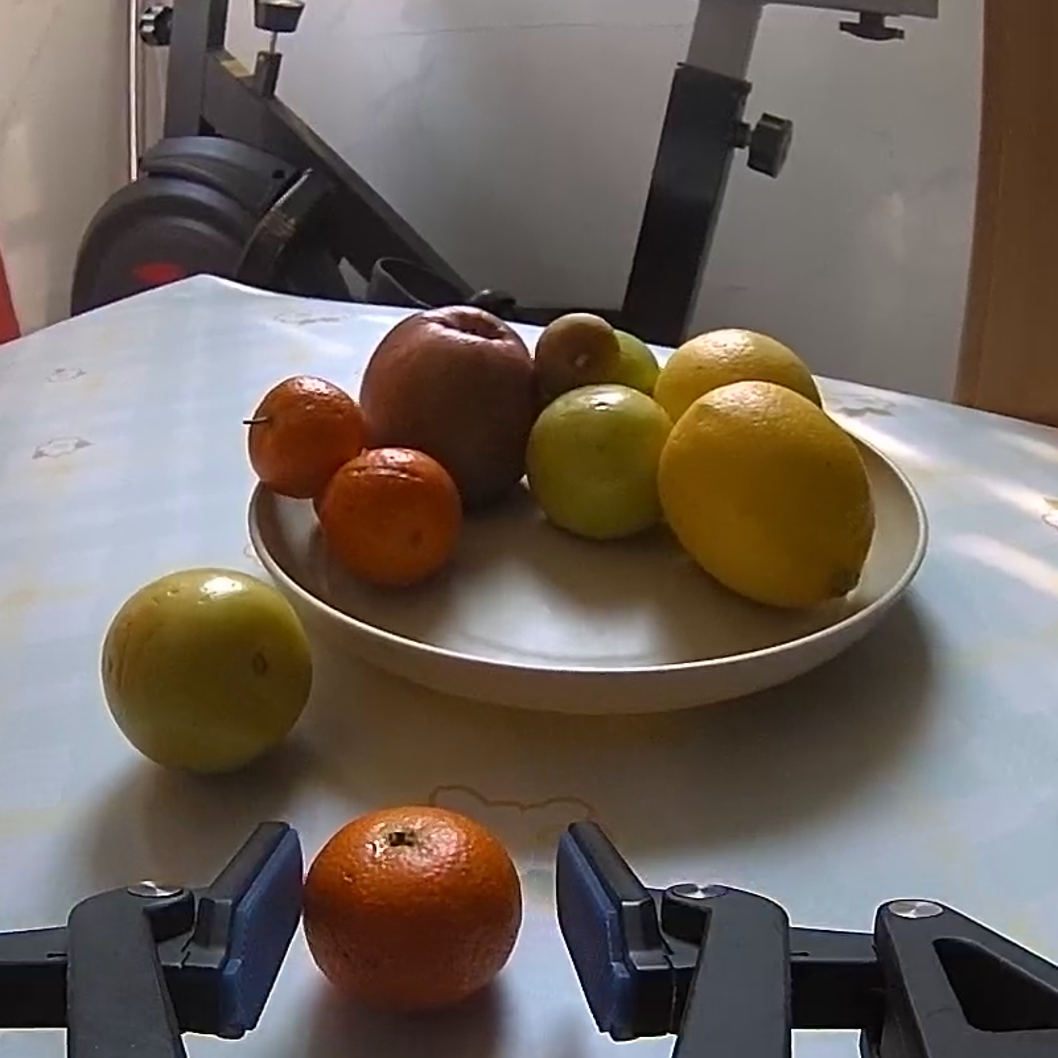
Drag the green fruit at (x=202, y=654) horizontally toward the nearest side edge of the frame. Which of its sides is at the back, left or right?
=> Right.
If the robot kept only the right half of the image, would the green fruit at (x=202, y=654) still be visible?
=> No.
